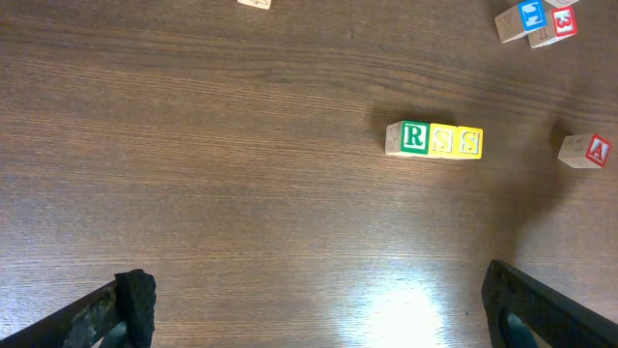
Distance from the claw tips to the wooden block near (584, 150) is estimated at 40.7 cm.
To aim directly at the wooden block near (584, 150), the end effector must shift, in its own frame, down.
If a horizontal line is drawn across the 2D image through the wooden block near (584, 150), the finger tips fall below it.
